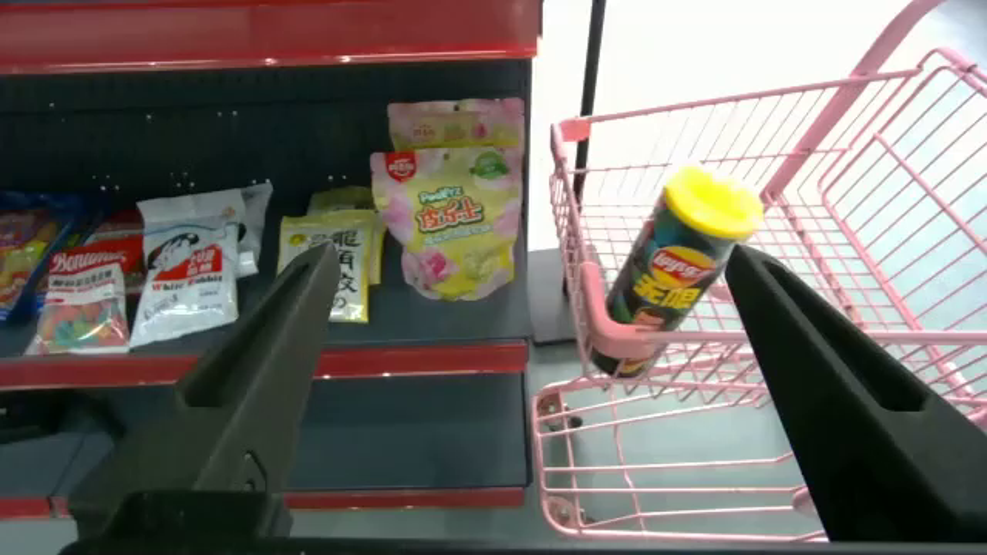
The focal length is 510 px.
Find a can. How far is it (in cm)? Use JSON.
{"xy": [707, 215], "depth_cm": 33.2}
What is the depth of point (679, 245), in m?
0.351
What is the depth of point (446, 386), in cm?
101.2
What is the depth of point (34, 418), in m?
0.978
